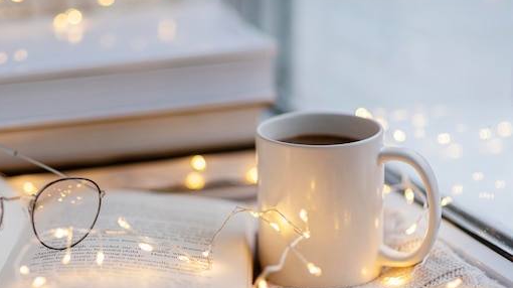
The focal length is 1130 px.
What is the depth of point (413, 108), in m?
0.882
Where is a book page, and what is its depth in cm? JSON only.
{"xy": [138, 270], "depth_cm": 64.9}
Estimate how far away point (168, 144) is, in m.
0.880
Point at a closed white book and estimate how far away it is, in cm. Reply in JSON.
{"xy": [112, 65], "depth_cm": 82.2}
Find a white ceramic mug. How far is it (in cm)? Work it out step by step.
Location: (332, 199)
Opposite edges: (296, 113), (364, 282)
Size in the image = √((364 - 296)² + (282 - 113)²) = 182 px
Actual size ≈ 10.8 cm
Distance from the camera = focal length · actual size / size in the image = 1130 · 10.8 / 182 = 67.1 cm
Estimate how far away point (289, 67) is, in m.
1.024
